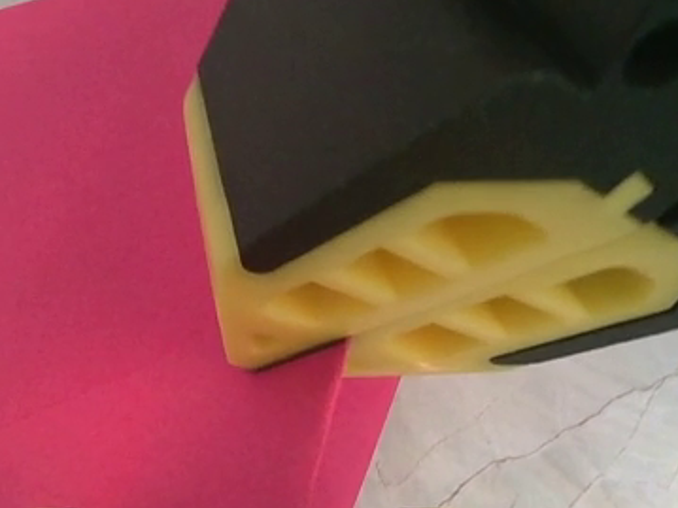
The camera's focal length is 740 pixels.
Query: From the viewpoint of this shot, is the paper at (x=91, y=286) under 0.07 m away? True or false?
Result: False
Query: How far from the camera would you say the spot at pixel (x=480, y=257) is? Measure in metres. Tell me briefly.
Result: 0.079 m from the camera.
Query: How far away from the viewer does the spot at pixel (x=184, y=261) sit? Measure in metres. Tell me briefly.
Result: Looks like 0.149 m.
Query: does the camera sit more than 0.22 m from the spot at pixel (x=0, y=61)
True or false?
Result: False
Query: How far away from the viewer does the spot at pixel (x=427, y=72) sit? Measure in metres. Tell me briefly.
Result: Around 0.062 m.
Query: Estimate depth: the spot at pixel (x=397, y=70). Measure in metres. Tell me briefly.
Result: The spot at pixel (x=397, y=70) sits about 0.065 m away.
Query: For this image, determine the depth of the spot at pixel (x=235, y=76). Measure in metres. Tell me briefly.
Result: Looks like 0.090 m.
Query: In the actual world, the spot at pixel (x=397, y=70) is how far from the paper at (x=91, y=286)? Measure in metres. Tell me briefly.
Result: Around 0.096 m, point to point.
